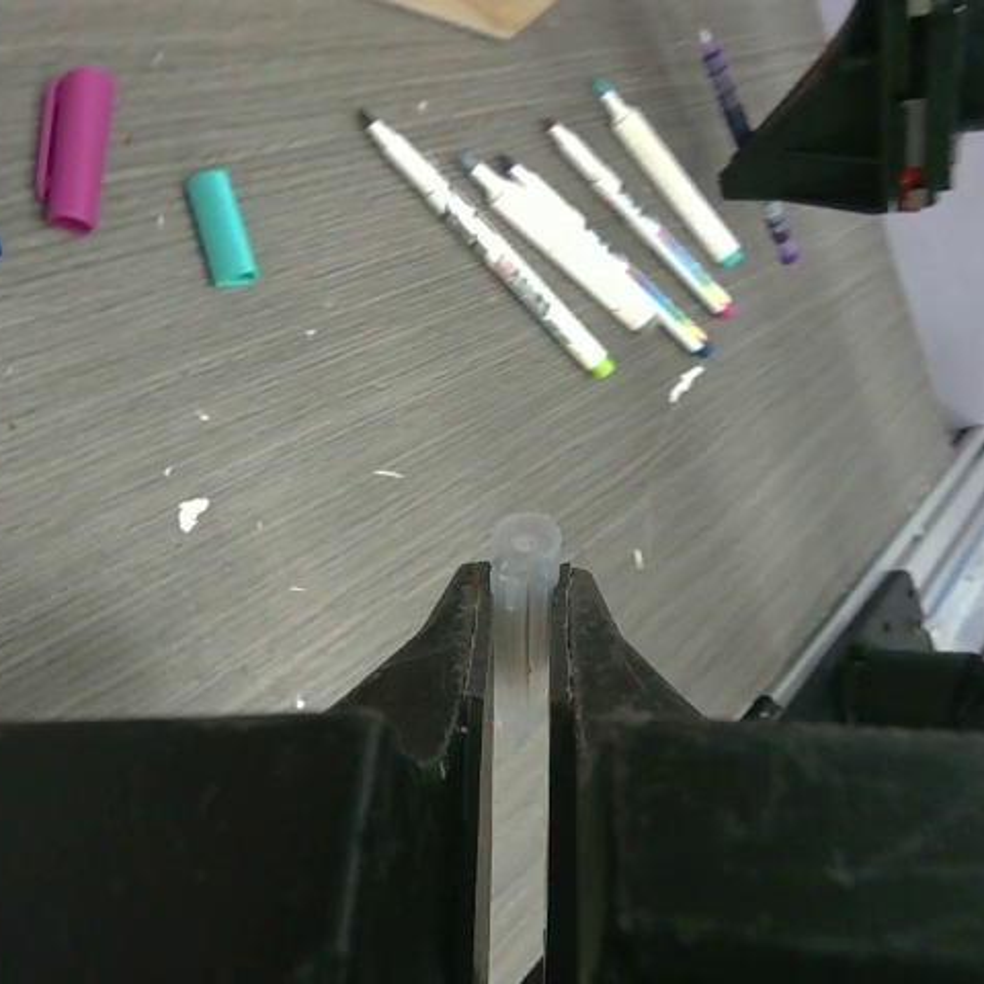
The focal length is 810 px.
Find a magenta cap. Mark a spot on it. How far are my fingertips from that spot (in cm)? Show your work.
Where the fingertips would meet: pixel (515, 586), depth ≈ 14.9 cm
Magenta cap: pixel (78, 101), depth ≈ 20.2 cm
Ahead = object depth − fingertip depth = 20.2 − 14.9 = 5.3 cm
Right of the fingertips ≈ -11.2 cm
Down from the fingertips ≈ -11.7 cm
Distance = √(ahead² + right² + down²) = √(5.3² + (-11.2)² + (-11.7)²) = 17.0 cm
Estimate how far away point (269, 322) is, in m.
0.240
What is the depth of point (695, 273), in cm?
37.8
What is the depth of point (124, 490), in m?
0.207
